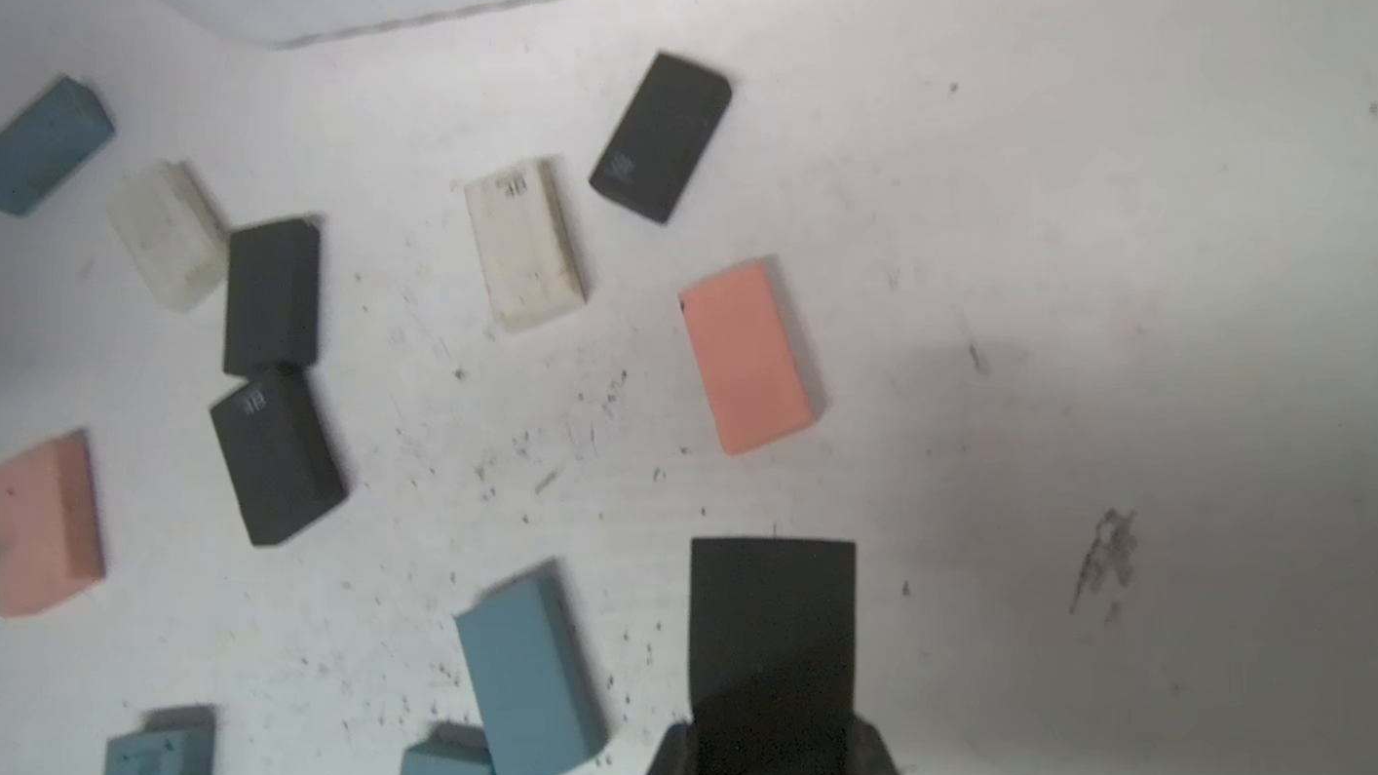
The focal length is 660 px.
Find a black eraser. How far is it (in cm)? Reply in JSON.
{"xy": [679, 102], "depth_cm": 19.5}
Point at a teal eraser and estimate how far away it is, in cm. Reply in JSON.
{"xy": [160, 764], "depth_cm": 17.7}
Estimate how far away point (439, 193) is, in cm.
21.3
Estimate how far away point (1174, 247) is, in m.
0.174
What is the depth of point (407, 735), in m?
0.179
